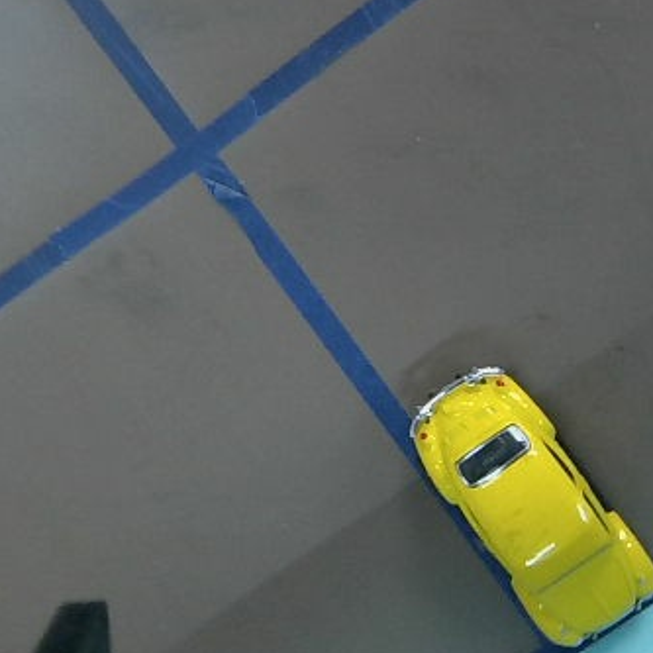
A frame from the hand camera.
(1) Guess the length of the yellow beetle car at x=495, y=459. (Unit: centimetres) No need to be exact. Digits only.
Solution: 10
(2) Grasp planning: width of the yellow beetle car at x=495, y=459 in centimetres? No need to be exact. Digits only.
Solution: 4
